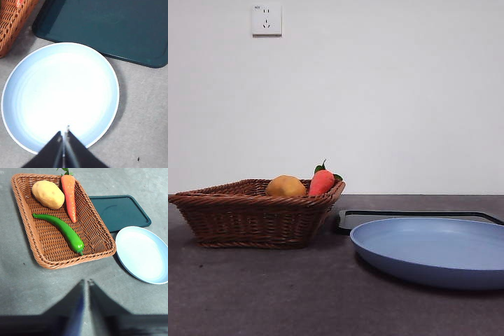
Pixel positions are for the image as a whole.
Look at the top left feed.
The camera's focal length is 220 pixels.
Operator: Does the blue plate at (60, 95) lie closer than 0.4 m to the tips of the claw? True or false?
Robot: true
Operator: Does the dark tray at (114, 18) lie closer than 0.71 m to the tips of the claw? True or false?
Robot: true
